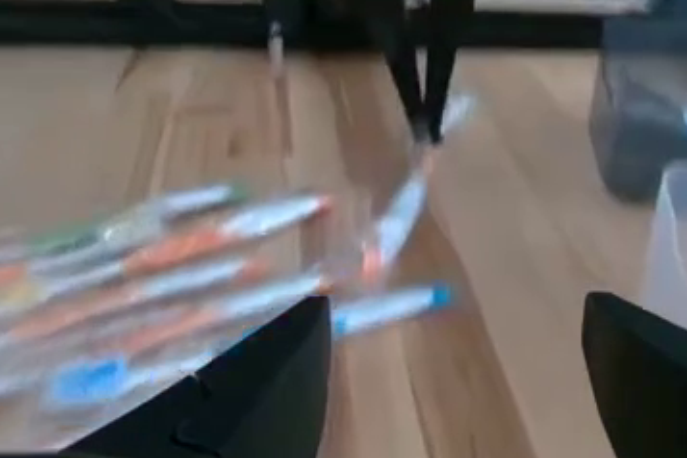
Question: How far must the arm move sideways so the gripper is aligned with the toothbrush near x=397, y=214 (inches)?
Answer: left by 0.7 in

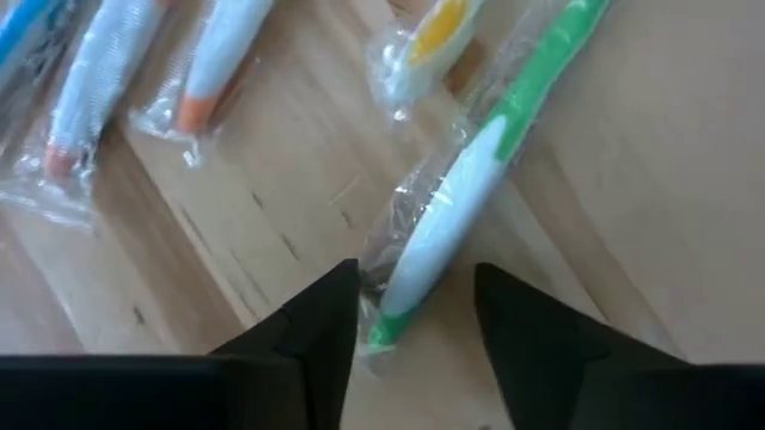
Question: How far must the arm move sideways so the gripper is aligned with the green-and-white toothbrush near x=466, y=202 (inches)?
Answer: right by 0.4 in

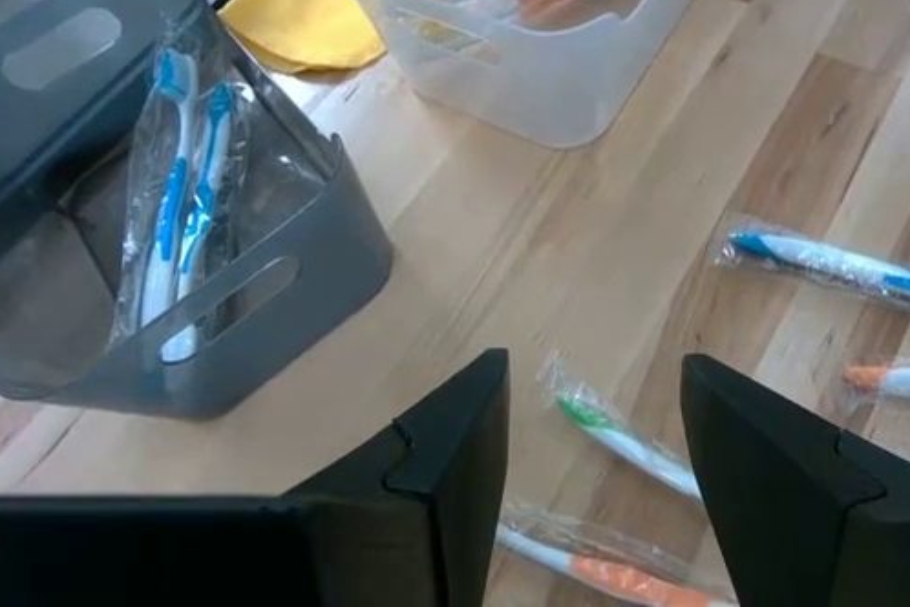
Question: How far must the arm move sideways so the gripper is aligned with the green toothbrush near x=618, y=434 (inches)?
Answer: right by 0.8 in

